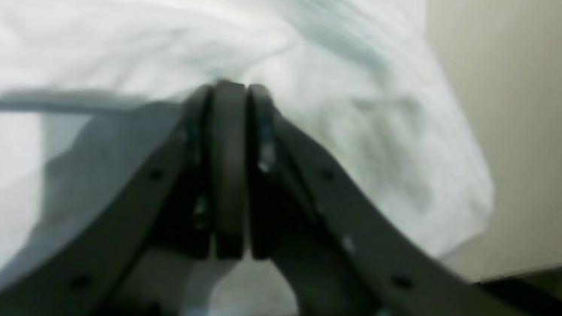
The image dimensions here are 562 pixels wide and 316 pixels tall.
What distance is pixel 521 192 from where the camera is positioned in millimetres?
182

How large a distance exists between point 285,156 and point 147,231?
34mm

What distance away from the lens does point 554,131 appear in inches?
7.06

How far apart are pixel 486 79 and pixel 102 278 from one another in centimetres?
14.7

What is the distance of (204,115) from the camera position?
3.84 inches

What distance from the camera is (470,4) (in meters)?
0.140

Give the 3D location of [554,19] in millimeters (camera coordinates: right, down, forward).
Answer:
(104, -53, 158)

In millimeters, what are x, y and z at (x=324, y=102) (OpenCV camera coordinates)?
(13, -17, 124)

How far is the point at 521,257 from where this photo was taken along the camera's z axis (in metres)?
0.195

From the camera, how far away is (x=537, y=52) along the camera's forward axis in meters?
0.160

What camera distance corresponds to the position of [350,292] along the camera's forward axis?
0.064m

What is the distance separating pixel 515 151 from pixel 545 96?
2.5cm

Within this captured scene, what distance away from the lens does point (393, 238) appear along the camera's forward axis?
0.226 ft

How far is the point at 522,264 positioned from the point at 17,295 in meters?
0.207

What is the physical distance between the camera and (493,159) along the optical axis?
0.168 metres

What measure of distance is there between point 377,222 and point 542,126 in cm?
14.0

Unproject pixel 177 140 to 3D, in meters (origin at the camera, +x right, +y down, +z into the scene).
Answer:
(-0.023, -0.004, 0.090)
